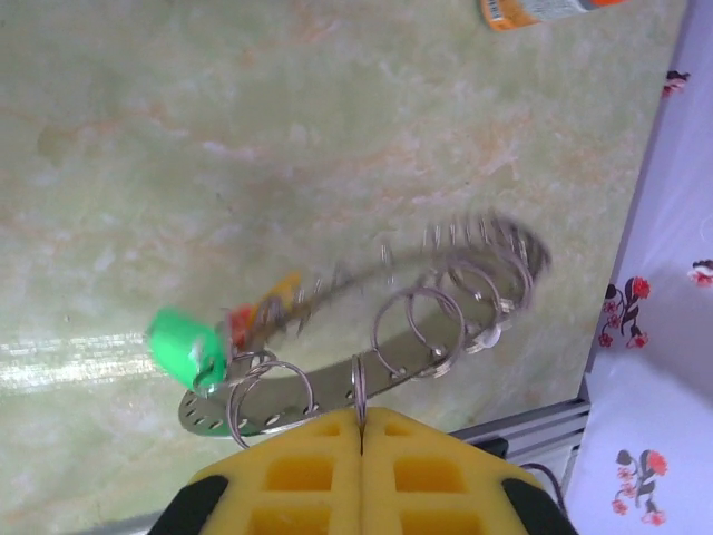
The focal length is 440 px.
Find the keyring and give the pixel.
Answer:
(368, 373)

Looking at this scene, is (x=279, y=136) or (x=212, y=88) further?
(x=279, y=136)

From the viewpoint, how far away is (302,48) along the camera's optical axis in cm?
28.8

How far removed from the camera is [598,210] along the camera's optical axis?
55.4 centimetres

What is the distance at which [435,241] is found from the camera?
40.1 centimetres

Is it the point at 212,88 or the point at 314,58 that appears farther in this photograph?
the point at 314,58

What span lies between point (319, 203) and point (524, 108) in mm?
244

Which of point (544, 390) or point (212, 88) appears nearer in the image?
point (212, 88)

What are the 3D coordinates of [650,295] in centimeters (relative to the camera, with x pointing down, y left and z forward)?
(4.1, -42.2, 62.4)

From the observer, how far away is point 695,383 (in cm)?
57.7

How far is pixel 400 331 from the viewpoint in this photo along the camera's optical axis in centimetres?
40.3

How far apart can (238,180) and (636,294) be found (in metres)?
0.61

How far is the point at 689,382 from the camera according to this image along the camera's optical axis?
1.910 feet

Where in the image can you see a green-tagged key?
[184, 349]

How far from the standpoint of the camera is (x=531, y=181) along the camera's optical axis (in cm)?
46.1

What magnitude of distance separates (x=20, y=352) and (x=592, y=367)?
28.33 inches

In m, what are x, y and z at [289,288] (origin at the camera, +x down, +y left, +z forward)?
(0.016, 0.050, 0.327)

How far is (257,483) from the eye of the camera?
0.06 m
